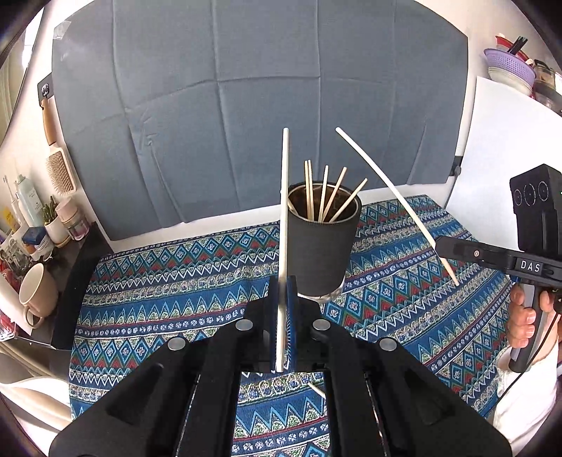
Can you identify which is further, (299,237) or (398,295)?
(398,295)

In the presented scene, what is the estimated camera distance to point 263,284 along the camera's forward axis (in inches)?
14.80

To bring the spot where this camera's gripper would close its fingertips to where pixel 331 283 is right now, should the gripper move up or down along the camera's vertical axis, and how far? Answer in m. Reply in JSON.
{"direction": "down", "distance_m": 0.050}

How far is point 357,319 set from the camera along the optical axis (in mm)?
314

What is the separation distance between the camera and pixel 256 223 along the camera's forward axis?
517 millimetres

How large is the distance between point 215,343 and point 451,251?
7.46 inches

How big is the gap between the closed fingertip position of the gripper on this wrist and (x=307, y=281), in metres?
0.196

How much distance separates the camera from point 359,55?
33.9 cm

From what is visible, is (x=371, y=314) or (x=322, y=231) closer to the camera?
(x=322, y=231)

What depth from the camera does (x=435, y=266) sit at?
380mm

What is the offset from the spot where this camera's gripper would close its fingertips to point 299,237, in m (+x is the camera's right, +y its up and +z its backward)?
(0.024, 0.024, -0.141)

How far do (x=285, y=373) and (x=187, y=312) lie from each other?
192 millimetres

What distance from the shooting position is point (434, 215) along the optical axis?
51.5 cm

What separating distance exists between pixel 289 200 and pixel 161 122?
305mm

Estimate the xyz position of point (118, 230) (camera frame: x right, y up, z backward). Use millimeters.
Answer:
(-430, -4, -459)

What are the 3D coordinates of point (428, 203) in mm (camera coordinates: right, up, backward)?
(470, 83, -565)

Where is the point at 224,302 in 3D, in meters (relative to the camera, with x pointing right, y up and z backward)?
(-0.095, -0.125, -0.347)

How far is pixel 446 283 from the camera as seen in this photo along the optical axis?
0.343 metres

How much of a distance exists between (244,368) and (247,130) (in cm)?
42.7

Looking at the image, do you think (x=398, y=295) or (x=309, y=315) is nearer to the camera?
(x=309, y=315)

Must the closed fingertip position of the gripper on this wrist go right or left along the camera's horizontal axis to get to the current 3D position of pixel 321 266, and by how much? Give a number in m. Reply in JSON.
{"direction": "right", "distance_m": 0.057}

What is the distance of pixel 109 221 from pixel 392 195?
0.817m

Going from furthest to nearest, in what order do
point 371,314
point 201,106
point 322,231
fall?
point 201,106 → point 371,314 → point 322,231

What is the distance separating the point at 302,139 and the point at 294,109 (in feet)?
0.239

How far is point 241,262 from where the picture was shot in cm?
40.6

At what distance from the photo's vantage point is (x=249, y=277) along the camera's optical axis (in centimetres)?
38.3

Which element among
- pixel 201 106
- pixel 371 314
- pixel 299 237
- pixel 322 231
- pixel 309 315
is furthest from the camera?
pixel 201 106
